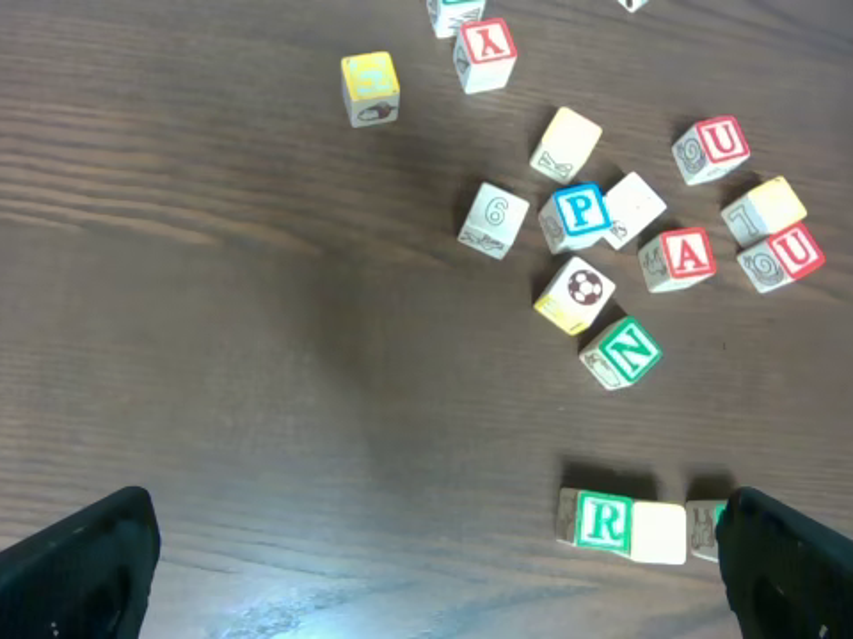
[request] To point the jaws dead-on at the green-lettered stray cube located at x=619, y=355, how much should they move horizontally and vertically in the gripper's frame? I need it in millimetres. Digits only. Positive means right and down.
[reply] +104, +87
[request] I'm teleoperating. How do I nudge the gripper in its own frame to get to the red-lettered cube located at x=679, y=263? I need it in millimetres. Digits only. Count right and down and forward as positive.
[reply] +145, +47, +248
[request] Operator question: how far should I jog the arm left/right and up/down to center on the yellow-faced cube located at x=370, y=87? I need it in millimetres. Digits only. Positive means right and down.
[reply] -37, -46
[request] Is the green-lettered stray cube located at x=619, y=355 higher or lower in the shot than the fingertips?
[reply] higher
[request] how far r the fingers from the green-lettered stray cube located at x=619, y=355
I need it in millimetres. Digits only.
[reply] 250
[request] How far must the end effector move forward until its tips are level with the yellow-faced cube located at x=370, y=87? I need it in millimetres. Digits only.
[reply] 295
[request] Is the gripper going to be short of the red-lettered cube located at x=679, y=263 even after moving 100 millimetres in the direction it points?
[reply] yes
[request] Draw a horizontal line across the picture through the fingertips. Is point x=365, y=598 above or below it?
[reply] below
